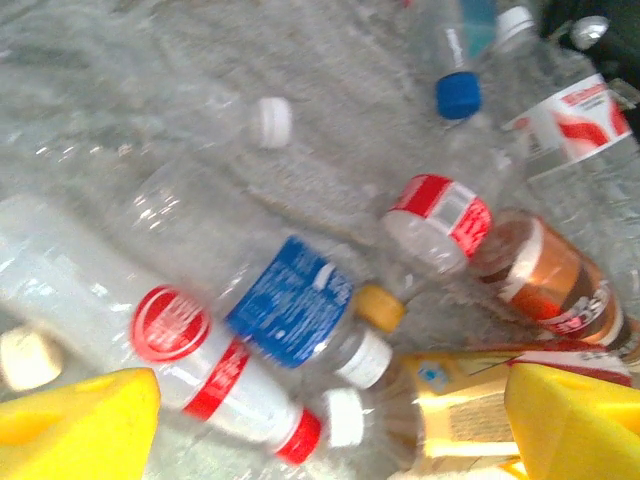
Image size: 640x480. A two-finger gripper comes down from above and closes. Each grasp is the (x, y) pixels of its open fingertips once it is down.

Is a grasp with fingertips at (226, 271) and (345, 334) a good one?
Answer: Yes

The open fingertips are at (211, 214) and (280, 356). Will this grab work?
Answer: No

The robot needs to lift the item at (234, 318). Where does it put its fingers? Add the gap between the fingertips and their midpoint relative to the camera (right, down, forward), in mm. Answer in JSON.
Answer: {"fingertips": [[241, 266], [339, 342]], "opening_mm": 72, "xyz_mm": [-20, 37, 226]}

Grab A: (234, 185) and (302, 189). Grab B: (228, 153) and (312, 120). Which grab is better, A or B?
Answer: B

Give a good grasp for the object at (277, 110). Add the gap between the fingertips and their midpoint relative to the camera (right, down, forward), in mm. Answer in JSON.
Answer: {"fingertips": [[235, 132], [301, 136]], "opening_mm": 44, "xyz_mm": [-38, -71, 264]}

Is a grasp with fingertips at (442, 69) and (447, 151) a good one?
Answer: Yes

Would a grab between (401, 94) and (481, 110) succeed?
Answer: Yes

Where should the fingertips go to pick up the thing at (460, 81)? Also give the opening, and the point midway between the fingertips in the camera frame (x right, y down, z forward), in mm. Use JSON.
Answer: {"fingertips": [[404, 86], [481, 124]], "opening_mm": 68, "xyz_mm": [90, -102, 295]}

